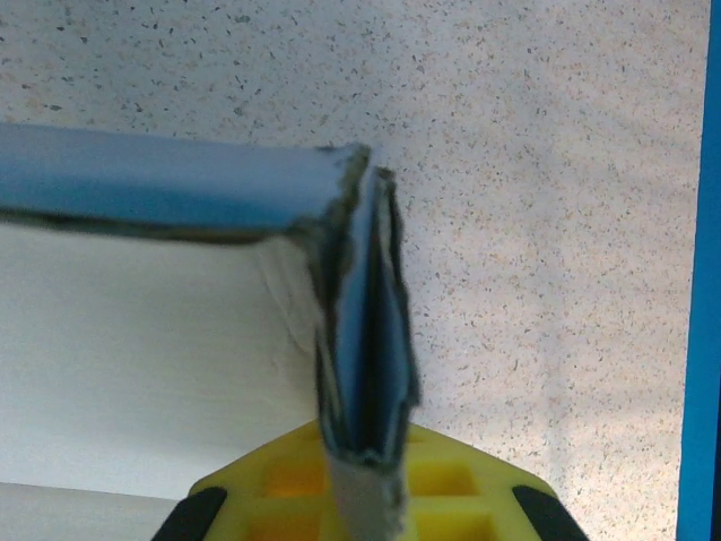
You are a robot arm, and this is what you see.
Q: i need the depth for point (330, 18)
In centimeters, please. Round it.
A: 23
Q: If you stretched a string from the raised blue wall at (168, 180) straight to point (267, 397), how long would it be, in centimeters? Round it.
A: 11
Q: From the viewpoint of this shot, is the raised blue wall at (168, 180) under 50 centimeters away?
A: Yes
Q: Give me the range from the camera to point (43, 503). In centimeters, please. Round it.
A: 18
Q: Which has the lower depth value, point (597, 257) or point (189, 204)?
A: point (189, 204)
